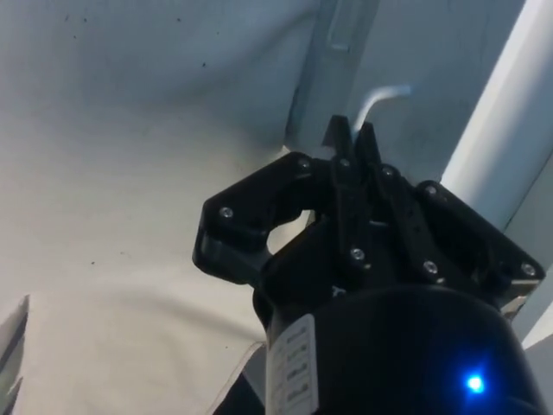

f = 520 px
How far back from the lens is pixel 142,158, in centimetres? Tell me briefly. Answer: Around 54.1 cm.
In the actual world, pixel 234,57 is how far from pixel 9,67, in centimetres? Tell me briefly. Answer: Looks like 20.4 cm.
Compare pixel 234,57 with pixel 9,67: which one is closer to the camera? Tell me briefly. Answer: Pixel 9,67, by the look of it.
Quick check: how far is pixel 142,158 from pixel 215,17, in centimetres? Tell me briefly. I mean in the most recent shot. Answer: I get 15.7 cm.
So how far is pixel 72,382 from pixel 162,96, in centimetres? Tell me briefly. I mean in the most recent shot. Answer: I get 40.9 cm.
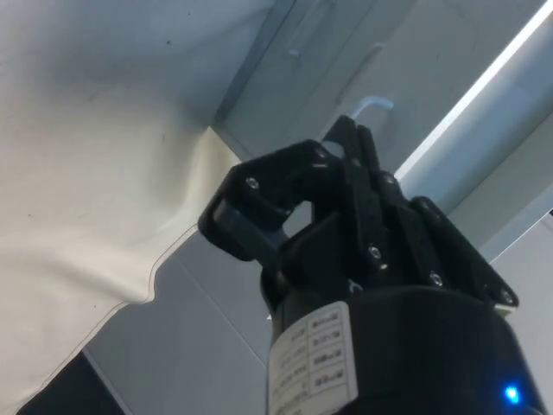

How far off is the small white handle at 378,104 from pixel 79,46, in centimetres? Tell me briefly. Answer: Close to 25.8 cm.
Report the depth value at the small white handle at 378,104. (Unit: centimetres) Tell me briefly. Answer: 34.7 cm, roughly.
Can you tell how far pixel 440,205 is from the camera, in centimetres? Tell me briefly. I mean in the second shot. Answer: I'd estimate 51.4 cm.
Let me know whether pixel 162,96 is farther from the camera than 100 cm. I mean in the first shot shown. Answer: no
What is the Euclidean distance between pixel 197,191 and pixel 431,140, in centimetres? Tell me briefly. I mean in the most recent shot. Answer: About 49.0 cm.
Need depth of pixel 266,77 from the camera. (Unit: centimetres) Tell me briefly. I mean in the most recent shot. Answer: Somewhere near 61.2 cm.
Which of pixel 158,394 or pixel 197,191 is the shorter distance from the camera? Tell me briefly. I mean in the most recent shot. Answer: Pixel 197,191, I think.
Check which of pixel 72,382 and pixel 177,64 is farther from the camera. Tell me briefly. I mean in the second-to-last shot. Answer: Pixel 72,382 lies farther out.
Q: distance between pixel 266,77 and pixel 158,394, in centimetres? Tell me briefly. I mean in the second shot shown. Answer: My estimate is 122.3 cm.
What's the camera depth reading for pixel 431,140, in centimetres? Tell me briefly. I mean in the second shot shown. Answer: Maybe 33.4 cm.
